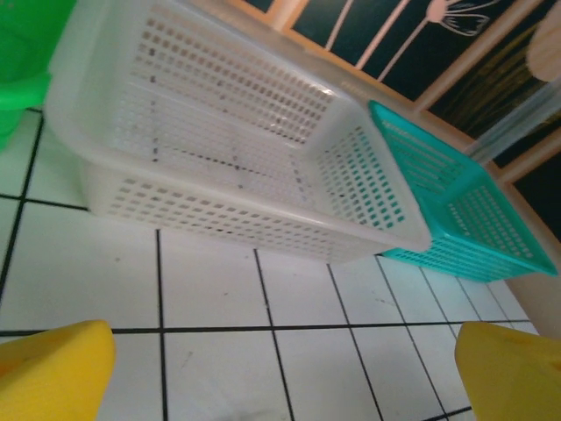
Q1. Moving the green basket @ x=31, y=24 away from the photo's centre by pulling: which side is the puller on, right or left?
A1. Left.

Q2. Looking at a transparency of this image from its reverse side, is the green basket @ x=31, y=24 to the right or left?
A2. Right.

